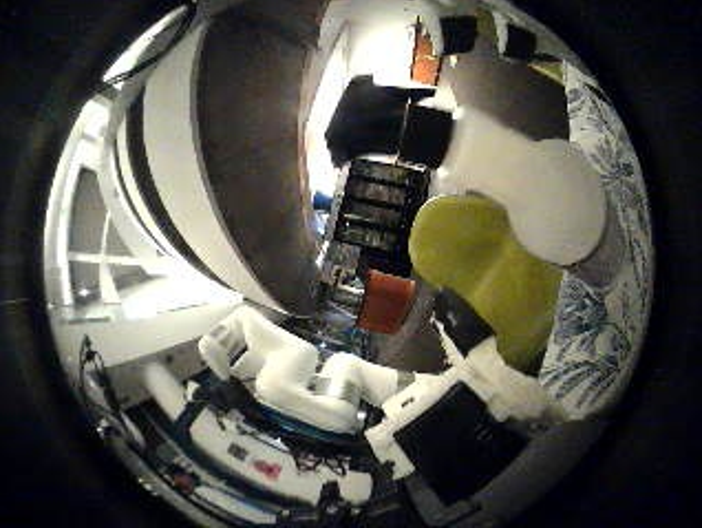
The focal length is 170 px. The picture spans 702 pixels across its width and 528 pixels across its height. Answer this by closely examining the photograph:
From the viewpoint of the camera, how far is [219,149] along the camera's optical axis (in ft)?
3.552

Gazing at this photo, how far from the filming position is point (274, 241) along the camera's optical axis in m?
2.554

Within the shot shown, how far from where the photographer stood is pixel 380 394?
0.292m

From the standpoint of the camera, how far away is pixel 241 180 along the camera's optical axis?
1.520 metres

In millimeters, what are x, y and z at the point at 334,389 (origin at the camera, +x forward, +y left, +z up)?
(267, 30, -234)

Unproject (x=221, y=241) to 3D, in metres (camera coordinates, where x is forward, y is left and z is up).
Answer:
(1.655, 1.518, 0.251)

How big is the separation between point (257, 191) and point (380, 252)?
275.9 cm

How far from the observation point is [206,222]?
56.10 inches

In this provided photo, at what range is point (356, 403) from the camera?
0.261m

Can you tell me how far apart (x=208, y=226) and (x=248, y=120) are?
1.238 meters

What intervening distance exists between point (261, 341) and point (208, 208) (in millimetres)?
1656

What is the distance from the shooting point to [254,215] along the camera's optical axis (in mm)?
1939

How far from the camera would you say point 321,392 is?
0.265 m

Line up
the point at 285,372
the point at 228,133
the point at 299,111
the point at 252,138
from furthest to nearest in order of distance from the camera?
the point at 299,111
the point at 252,138
the point at 228,133
the point at 285,372

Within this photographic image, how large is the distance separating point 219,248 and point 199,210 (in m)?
0.626

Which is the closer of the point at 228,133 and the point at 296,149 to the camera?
the point at 228,133

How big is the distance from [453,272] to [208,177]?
1.949m

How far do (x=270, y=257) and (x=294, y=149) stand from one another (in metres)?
1.752

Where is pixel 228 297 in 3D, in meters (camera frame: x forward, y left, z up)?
(3.973, 3.396, -0.944)

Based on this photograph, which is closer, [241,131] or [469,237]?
[469,237]

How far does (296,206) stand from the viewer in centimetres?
285.1

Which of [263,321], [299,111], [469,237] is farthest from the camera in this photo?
[299,111]
